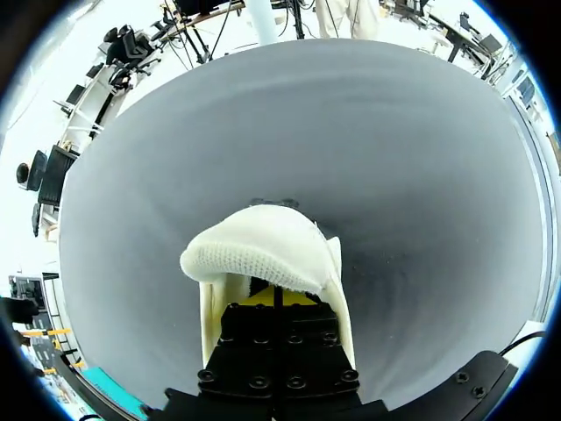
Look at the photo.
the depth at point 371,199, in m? Roughly 0.156 m.
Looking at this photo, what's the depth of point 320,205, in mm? Roughly 163 mm from the viewpoint.
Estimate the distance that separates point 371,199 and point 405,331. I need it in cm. My estimate is 14.2 cm.
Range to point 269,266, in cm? 7.3 cm or so.
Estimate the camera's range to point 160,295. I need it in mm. Looks like 174 mm.
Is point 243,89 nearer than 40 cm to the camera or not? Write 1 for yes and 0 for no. 1
